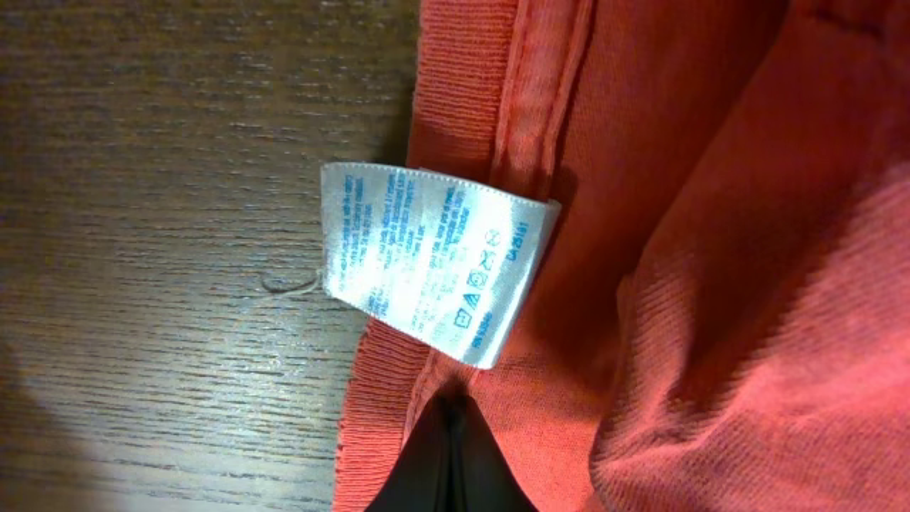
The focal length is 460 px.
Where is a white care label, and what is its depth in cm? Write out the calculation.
Pixel: (437, 239)
Opposite edges: (324, 236), (528, 288)
Size in pixels = √((528 − 324)² + (288 − 236)²) = 211 px
Real size ≈ 3.8 cm
Depth = focal length × real size ÷ size in pixels = 460 × 3.8 ÷ 211 = 8.3 cm
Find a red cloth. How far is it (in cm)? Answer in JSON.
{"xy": [693, 388], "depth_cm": 8.1}
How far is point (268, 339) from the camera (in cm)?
10.1
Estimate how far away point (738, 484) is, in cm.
9.0
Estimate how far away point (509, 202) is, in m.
0.07
